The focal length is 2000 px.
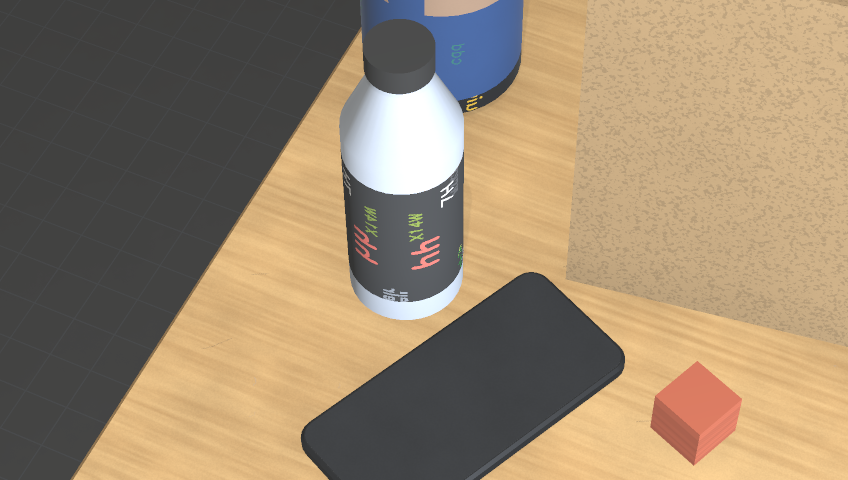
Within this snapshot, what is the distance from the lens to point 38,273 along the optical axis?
1.830 m

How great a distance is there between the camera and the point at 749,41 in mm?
784

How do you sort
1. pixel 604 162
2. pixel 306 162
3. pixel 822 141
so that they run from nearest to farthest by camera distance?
pixel 822 141
pixel 604 162
pixel 306 162

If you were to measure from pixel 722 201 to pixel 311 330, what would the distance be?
7.96 inches

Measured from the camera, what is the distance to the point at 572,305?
0.931 meters

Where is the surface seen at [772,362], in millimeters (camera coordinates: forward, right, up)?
(921, 160, -56)

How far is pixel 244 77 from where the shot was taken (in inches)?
77.38

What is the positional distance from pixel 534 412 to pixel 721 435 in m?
0.084

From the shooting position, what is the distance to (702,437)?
0.873 m

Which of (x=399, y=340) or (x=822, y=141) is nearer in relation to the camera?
(x=822, y=141)

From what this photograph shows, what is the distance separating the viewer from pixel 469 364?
2.994 feet

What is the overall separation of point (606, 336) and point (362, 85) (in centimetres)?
17.4

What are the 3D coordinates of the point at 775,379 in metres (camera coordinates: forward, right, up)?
(0.916, 0.161, -0.064)

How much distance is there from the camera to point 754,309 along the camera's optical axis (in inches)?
36.37

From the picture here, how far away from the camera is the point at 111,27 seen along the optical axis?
78.98 inches

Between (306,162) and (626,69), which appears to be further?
(306,162)

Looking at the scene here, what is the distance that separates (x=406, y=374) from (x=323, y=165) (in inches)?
5.29

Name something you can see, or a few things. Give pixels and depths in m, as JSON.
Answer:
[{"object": "bottle", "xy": [403, 176], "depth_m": 0.848}]
